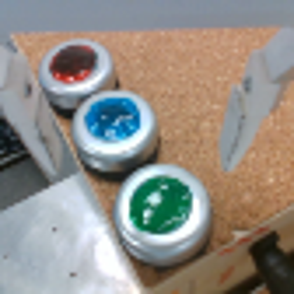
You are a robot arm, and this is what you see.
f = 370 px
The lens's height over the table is 0.264 m.
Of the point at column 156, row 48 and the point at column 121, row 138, the point at column 156, row 48 is lower.
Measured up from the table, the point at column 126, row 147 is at 0.038 m.
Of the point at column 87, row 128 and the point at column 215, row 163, the point at column 87, row 128 is higher.
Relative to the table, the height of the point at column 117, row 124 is 0.043 m.
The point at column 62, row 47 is 0.037 m above the table.
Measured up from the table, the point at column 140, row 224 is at 0.038 m.
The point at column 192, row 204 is 0.037 m above the table.
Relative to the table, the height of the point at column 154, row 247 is 0.033 m.
